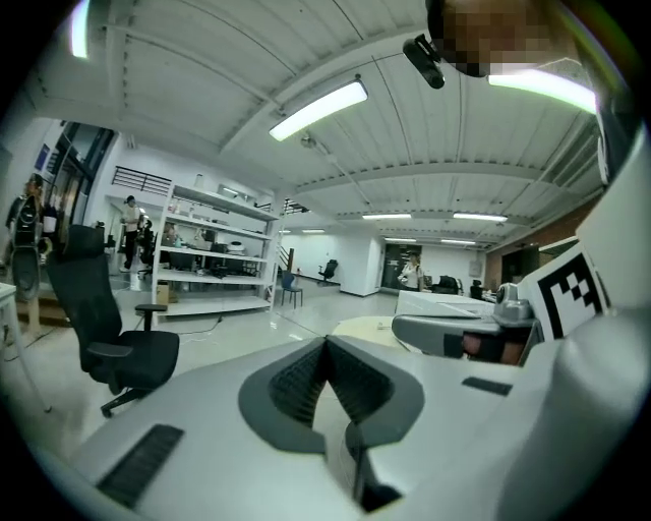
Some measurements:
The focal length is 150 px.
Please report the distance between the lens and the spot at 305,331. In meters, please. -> Depth: 2.37m.
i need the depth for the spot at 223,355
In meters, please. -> Depth: 1.32m.
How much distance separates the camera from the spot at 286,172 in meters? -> The depth is 3.02m.
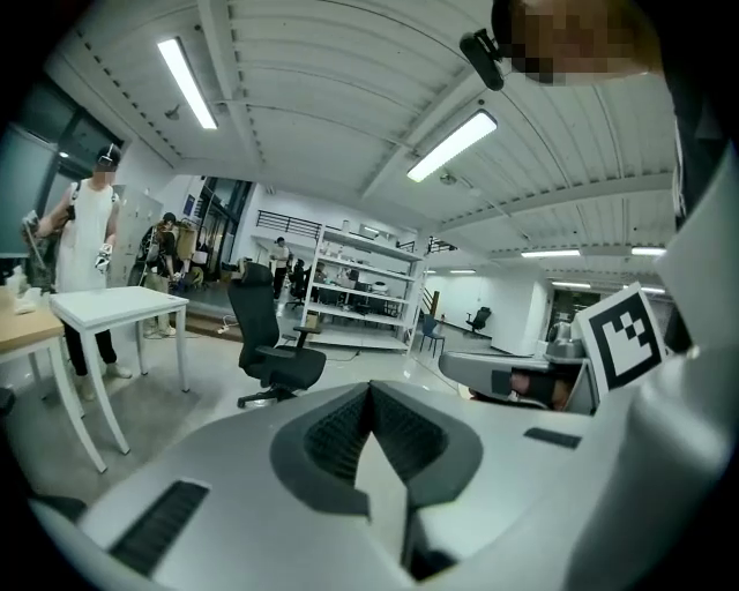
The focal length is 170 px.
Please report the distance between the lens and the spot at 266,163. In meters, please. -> Depth: 2.39m.
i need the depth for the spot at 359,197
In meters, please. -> Depth: 3.12m.
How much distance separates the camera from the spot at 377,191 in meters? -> The depth is 2.98m.
